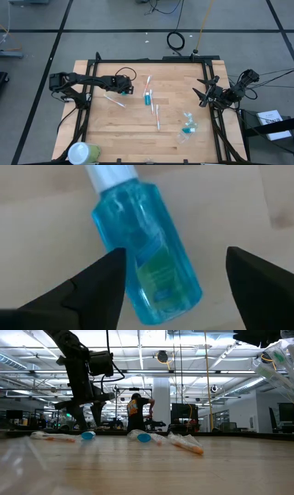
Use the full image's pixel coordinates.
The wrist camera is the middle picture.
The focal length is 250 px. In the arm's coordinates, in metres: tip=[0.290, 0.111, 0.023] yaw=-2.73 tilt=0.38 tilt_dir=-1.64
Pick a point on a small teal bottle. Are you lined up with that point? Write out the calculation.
Small teal bottle: at (143, 247)
Spot straight below the gripper: (165, 249)
Gap right in the image ≈ -0.011 m
Gap up in the image ≈ 0.002 m
Image right, in the arm's axes = (cos(yaw), sin(yaw)) = (cos(-2.73), sin(-2.73)) = (-0.916, -0.400)
Image up, in the arm's axes = (-sin(yaw), cos(yaw)) = (0.400, -0.916)
Move = gap right × image right + gap up × image up = -0.011 × (-0.916, -0.400) + 0.002 × (0.400, -0.916) = (0.011, 0.003) m
New position = tip + move = (0.290, 0.111) + (0.011, 0.003) = (0.301, 0.114) m
Distance to move = √(0.011² + 0.003²) = 0.011 m
Lined up (within 0.02 m)? 0.011 < 0.02, so yes
